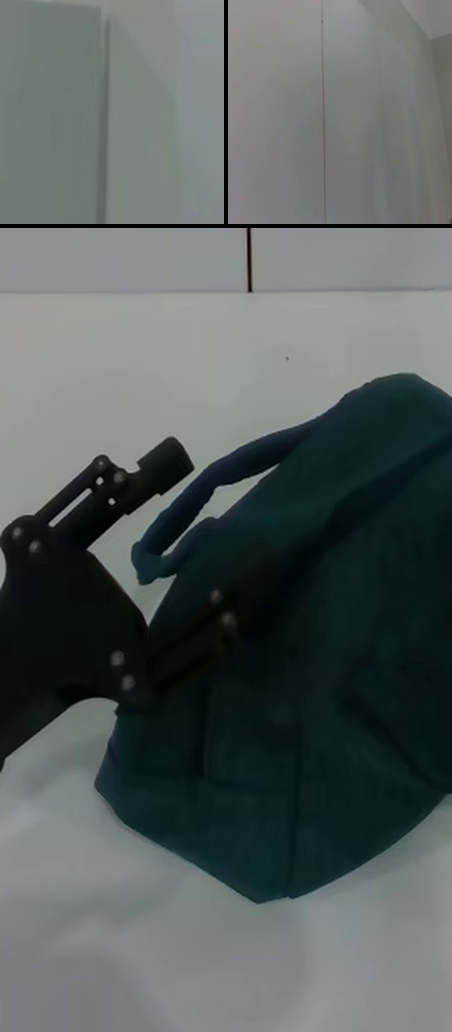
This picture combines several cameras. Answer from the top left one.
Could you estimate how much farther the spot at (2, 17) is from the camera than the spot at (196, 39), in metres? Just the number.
0.37
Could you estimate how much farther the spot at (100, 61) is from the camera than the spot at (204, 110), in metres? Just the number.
0.43
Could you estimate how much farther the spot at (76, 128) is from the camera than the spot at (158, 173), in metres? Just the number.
0.26
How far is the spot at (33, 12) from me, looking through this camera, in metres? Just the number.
1.42
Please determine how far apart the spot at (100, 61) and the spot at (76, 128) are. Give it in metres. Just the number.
0.16
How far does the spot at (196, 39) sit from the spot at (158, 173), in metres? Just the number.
0.24
